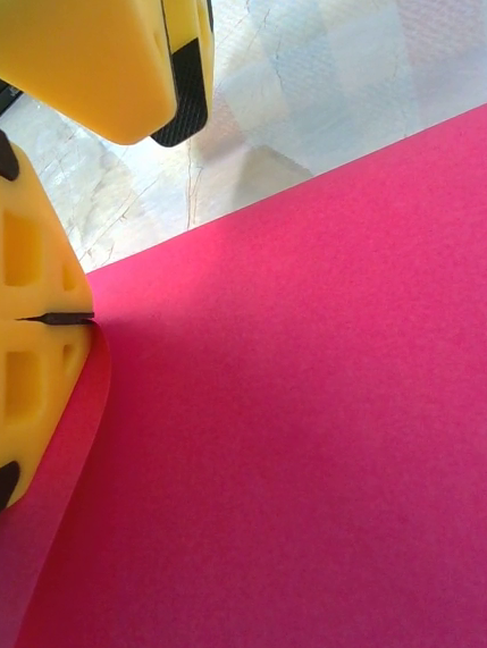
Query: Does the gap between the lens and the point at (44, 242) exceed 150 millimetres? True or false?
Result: False.
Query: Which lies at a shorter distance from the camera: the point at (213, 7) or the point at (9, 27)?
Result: The point at (9, 27).
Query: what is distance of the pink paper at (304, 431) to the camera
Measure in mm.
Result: 57 millimetres.
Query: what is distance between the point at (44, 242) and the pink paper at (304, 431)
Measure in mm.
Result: 49 millimetres.
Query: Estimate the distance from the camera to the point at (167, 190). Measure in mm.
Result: 128 millimetres.
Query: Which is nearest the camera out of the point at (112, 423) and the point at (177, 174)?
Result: The point at (112, 423).
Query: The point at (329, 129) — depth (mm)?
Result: 108 millimetres.
